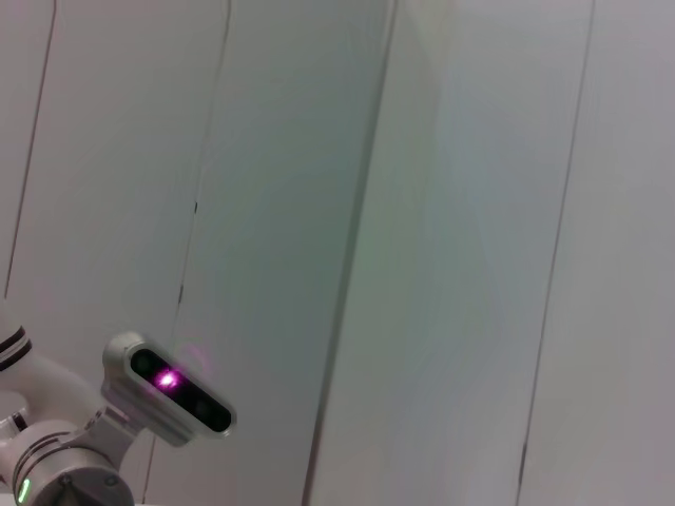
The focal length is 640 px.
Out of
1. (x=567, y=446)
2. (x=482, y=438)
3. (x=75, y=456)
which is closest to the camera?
(x=75, y=456)

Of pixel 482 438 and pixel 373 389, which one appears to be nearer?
pixel 482 438

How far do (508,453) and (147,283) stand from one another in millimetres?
945

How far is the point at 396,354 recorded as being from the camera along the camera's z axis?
1.053 meters

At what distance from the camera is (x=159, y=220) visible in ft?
4.649

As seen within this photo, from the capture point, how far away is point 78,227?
1.398 metres

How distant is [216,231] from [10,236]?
43.3cm

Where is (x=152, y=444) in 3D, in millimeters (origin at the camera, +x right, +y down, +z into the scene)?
(-432, 424, 1447)

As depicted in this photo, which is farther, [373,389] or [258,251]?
[258,251]

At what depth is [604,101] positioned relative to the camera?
649mm

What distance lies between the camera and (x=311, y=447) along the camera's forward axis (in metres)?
1.473

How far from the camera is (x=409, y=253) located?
105.1 centimetres

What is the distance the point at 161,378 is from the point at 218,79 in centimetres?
110.3

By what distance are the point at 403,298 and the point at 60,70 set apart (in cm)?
90.3

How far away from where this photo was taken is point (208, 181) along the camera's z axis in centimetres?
142.3

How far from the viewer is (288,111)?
4.673ft

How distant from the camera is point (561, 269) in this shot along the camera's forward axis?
2.238 feet

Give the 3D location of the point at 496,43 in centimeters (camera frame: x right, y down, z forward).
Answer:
(20.3, -28.5, 86.3)

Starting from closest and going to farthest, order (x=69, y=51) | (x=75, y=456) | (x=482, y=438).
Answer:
(x=75, y=456) → (x=482, y=438) → (x=69, y=51)

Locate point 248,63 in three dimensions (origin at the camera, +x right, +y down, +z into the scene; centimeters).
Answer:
(-21.1, -42.2, 140.8)

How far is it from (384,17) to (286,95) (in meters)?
0.272

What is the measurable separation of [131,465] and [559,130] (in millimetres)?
1195
